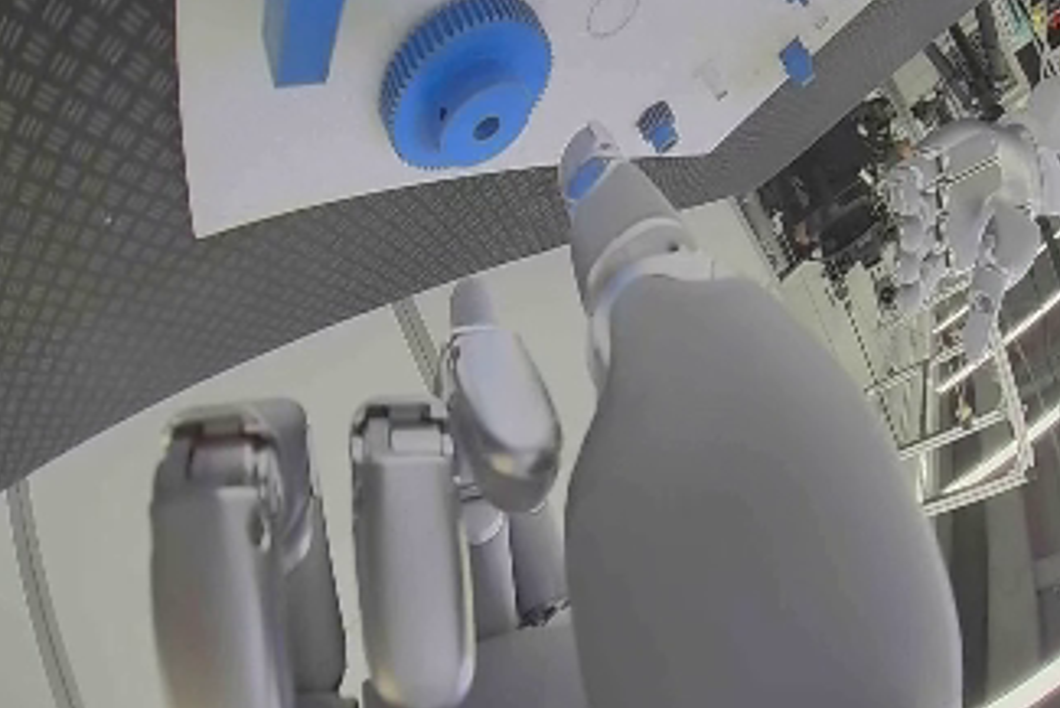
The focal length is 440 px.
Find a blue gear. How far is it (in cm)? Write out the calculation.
Pixel: (474, 70)
Edge pixels: (398, 149), (534, 13)
Size in pixels = √((534 - 398)² + (149 - 13)²) = 192 px
Physical size ≈ 6.0 cm
Depth = focal length · physical size / size in pixels = 440 · 6.0 / 192 = 13.8 cm
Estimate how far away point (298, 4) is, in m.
0.062
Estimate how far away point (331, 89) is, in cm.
11.6
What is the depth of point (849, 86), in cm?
47.8
